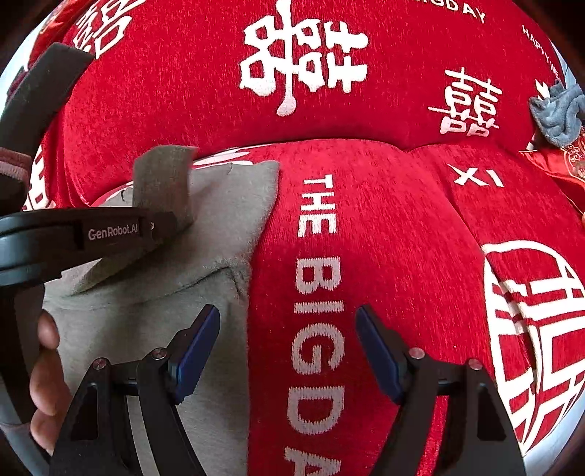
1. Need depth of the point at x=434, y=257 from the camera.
about 159 millimeters
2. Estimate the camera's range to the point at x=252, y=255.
about 181 millimeters
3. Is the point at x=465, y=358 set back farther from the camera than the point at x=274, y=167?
no
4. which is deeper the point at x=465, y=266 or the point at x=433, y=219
the point at x=433, y=219
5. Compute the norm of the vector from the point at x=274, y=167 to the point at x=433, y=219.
about 178 millimeters
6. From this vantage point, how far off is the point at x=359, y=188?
about 227 millimeters
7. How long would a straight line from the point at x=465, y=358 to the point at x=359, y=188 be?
about 191 millimeters
